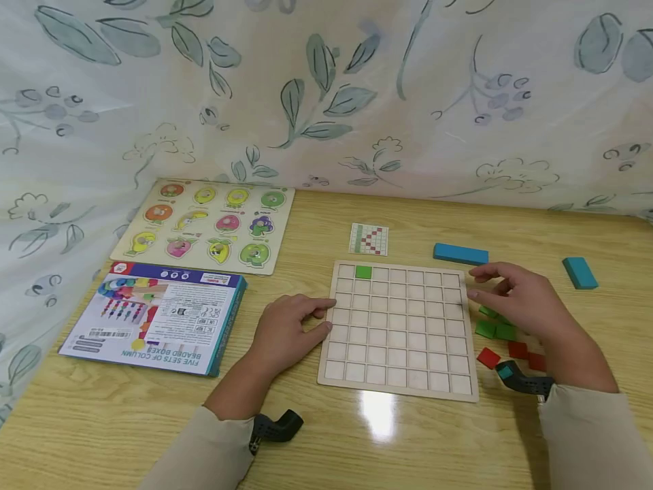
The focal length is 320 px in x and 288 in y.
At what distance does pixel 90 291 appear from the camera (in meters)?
0.541

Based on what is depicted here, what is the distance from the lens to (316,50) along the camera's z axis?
0.404m

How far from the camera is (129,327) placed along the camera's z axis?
18.64 inches

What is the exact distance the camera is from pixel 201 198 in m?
0.657

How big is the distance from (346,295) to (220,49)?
1.350 feet

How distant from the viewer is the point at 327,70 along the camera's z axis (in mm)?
422

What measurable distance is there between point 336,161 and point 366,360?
0.363 meters

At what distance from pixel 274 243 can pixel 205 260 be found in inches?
4.93

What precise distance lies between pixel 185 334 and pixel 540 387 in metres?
0.470

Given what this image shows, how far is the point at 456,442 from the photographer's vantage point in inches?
16.09

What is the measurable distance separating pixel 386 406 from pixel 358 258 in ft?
0.838

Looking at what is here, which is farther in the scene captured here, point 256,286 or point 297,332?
point 256,286

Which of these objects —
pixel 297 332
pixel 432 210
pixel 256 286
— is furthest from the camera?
pixel 432 210

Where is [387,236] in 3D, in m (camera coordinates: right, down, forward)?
(0.114, -0.017, 0.596)

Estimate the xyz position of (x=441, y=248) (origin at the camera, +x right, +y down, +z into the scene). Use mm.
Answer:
(208, 7, 574)

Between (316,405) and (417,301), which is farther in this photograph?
(417,301)

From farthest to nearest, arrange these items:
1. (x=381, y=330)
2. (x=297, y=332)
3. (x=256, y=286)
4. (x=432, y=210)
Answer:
(x=432, y=210), (x=256, y=286), (x=381, y=330), (x=297, y=332)

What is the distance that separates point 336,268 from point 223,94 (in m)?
0.335

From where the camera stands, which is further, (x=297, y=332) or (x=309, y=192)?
(x=309, y=192)

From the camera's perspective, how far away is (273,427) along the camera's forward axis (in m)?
0.388

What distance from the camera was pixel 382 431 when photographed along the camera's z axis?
1.369 ft

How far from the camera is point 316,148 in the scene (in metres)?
0.532

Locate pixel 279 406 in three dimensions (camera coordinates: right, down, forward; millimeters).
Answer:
(-65, 248, 442)
